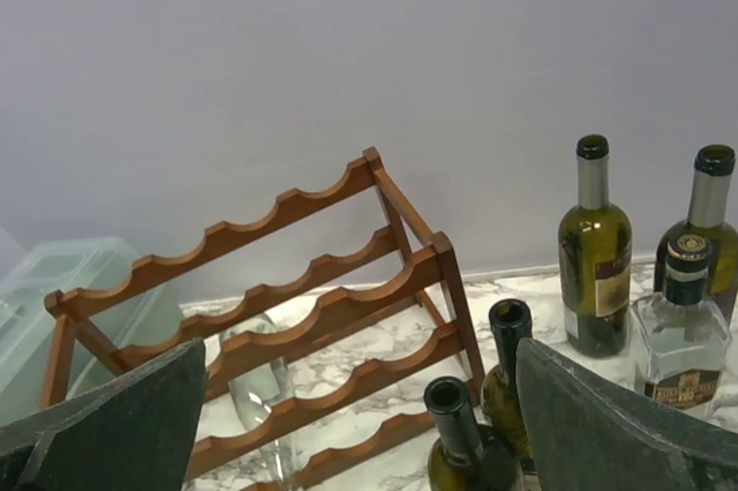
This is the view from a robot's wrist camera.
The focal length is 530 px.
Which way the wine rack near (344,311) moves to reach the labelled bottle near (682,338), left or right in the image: right.
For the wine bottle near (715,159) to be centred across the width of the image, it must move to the left.
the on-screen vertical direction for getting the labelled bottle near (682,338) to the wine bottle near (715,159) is up
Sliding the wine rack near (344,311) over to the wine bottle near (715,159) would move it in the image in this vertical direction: up.
